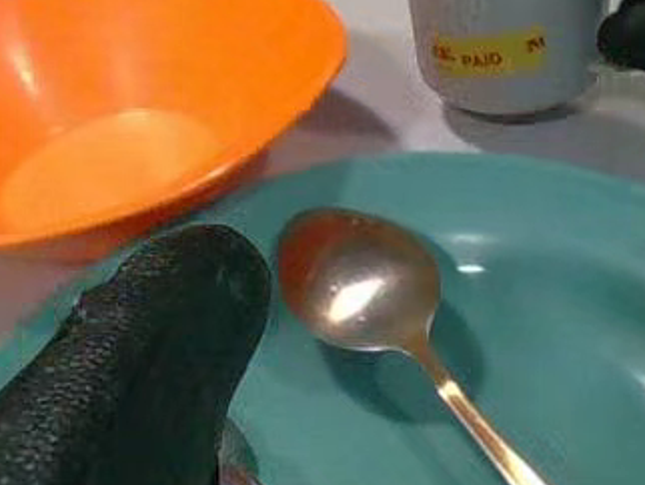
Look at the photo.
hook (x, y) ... not in the image
the spoon at x=369, y=297 camera distance (metres) ... 0.216
viewer distance to pixel x=35, y=289 (metres) ... 0.273
